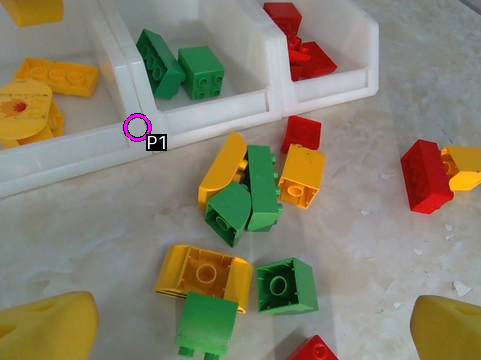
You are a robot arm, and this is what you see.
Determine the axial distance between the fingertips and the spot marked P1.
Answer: 16.0 cm
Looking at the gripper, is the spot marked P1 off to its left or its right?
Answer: Left
